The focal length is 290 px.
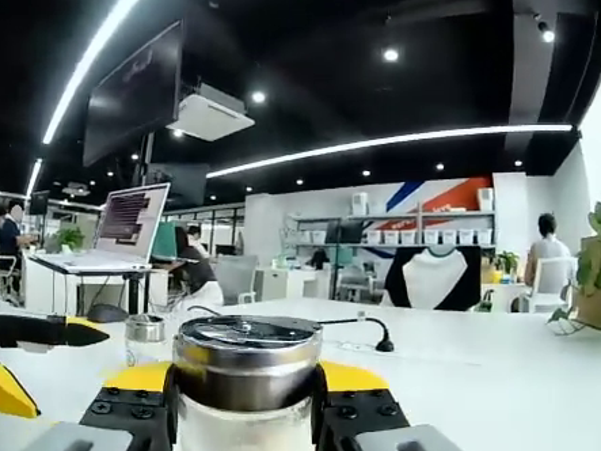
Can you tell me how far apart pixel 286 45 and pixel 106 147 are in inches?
94.40

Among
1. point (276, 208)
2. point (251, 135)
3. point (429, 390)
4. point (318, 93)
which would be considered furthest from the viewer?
point (276, 208)

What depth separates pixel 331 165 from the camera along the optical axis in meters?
5.638

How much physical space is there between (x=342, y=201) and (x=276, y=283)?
286.9 centimetres

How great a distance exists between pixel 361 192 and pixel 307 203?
116.4 cm

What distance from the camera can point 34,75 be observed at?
2.036 metres

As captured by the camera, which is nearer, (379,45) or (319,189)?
(379,45)

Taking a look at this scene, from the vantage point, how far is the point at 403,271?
1.221 meters

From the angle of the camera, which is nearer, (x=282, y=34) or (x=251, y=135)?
(x=282, y=34)

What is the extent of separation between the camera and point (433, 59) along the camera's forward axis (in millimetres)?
2440

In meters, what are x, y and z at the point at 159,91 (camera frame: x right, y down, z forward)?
(-0.360, -0.366, 0.639)

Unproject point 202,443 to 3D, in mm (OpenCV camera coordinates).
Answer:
(-31, 79, 76)

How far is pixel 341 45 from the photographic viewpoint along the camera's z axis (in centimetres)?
247.6

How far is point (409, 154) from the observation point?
4.950 meters

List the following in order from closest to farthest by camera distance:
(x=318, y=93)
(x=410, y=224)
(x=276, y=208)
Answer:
(x=318, y=93)
(x=410, y=224)
(x=276, y=208)

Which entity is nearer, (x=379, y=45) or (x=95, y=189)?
(x=379, y=45)

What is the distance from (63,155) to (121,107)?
529.6 cm

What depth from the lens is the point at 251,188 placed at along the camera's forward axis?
6.207 meters

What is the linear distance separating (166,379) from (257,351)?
34 mm

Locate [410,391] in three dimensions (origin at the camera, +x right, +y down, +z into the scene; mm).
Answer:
(153, 209, 309)

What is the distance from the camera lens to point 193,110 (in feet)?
9.442

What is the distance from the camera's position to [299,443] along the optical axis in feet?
0.284

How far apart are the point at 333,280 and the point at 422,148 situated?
2.815 m
